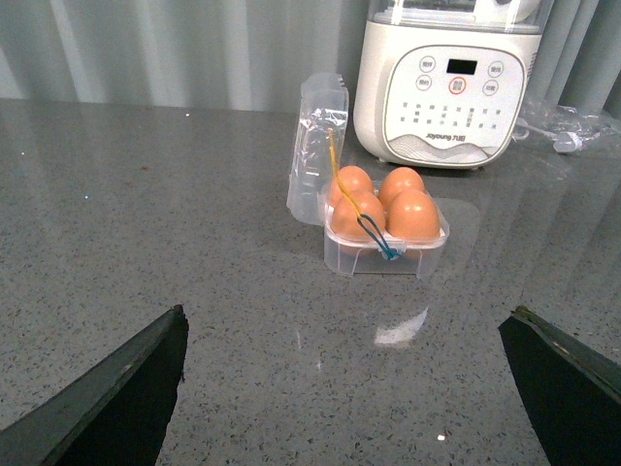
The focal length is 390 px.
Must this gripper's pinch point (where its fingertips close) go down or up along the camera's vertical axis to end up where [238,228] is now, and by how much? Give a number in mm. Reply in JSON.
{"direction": "up", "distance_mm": 31}

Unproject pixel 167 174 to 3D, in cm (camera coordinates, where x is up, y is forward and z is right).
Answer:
(7.9, 47.2, -17.5)

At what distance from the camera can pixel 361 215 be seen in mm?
292

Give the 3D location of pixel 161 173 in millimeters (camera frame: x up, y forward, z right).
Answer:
(80, 474, -182)

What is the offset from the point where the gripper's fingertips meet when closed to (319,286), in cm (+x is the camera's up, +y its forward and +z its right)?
(-1.6, 20.3, -0.1)

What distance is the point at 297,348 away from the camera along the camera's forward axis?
0.252 metres

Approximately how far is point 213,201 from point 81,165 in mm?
201

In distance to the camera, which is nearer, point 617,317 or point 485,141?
point 617,317

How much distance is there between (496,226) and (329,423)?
28.8cm

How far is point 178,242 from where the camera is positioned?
348 mm

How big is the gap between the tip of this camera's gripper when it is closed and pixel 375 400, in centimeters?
14.3

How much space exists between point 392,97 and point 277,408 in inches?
14.35

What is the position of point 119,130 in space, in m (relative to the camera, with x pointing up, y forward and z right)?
(0.171, 0.606, -0.300)

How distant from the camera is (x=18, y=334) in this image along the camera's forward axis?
25.0 centimetres

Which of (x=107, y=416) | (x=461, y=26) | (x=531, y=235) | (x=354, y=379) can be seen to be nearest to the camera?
(x=107, y=416)

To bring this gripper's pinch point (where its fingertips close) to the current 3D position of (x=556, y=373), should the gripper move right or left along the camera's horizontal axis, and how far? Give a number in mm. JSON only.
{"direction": "right", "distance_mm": 43}

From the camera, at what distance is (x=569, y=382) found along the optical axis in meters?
0.078

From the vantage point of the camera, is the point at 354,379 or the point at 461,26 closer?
the point at 354,379

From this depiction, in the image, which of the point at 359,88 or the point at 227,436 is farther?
the point at 359,88

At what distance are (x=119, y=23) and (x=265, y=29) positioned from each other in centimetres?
25.1

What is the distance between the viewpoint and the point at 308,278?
0.312 meters

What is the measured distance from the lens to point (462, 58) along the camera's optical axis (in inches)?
16.44

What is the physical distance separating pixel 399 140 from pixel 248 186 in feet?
0.624

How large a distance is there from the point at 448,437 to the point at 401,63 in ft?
1.230

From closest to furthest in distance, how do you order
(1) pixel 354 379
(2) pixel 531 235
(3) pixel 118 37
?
1. (1) pixel 354 379
2. (2) pixel 531 235
3. (3) pixel 118 37

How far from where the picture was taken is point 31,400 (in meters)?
0.212

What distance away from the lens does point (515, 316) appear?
0.318 feet
